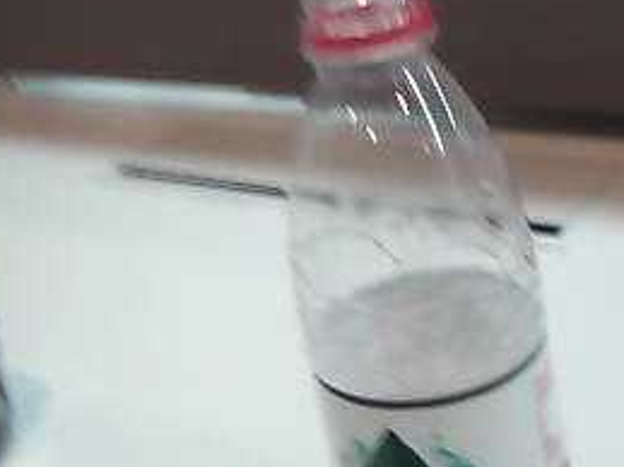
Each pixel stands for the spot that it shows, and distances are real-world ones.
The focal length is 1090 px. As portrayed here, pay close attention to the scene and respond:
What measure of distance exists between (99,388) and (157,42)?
45.1 centimetres

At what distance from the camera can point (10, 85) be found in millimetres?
1148

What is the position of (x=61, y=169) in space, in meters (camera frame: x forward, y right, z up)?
(0.873, -0.201, 0.051)

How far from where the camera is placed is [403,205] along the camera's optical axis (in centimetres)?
25.8

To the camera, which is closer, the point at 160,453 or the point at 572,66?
the point at 160,453

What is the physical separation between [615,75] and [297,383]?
30.0 centimetres

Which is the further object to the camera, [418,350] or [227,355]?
[227,355]

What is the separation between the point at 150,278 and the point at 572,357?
0.877ft

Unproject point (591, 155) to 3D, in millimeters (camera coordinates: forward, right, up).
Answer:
(698, 177, 50)

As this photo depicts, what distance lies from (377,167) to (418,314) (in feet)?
0.118

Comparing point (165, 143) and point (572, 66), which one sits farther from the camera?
point (165, 143)

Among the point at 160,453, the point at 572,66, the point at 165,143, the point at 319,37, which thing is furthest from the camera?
the point at 165,143

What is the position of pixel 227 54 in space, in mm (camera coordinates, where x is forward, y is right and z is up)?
(887, -69, 147)

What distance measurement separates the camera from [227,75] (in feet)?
2.956

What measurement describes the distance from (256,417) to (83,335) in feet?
0.479

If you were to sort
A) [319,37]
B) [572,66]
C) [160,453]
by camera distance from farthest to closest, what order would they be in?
[572,66]
[160,453]
[319,37]

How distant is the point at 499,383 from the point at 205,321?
34.5 cm

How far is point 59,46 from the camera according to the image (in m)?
1.030

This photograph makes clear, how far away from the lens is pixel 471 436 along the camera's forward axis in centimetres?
27.0

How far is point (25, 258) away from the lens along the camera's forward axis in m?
0.723

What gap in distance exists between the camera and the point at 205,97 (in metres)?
0.968

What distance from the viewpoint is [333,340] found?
0.890 feet

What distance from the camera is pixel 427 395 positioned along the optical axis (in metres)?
0.266
